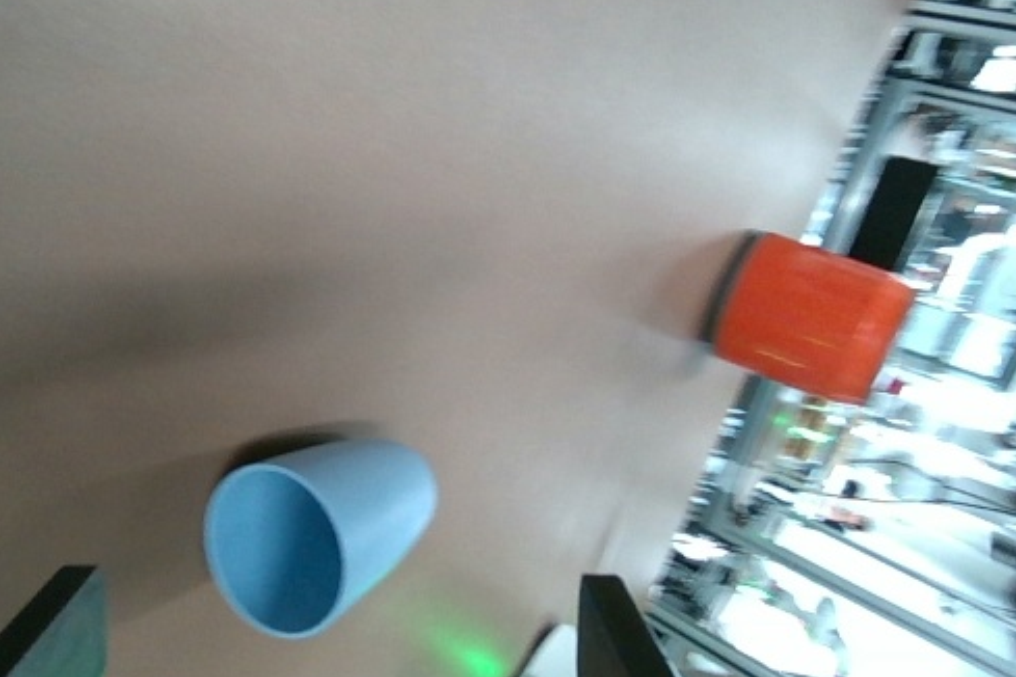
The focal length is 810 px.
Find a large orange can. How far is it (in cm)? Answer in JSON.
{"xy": [809, 316], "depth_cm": 96.9}
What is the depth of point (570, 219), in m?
0.574
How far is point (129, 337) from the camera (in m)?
0.294
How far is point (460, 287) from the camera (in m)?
0.481
